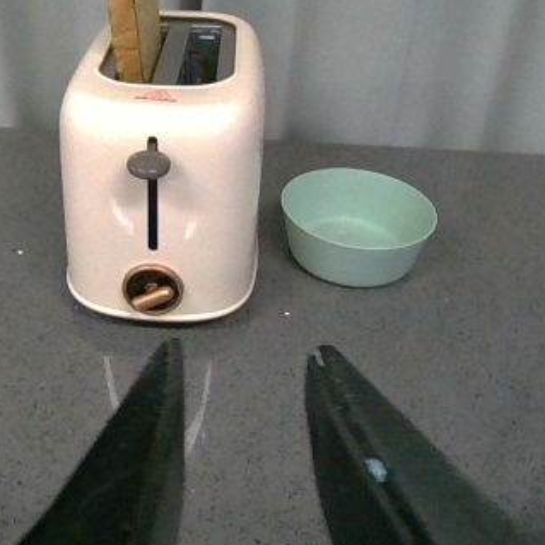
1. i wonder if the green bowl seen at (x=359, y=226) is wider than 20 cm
no
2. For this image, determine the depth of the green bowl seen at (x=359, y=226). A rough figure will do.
The camera is 0.58 m from the green bowl seen at (x=359, y=226).
